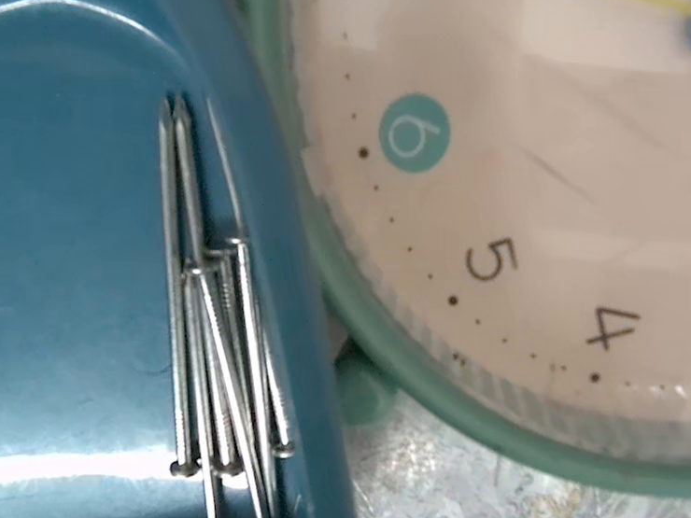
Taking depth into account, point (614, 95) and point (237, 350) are 85 mm apart.
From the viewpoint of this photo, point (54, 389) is 142 mm away.
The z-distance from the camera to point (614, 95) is 107 mm.
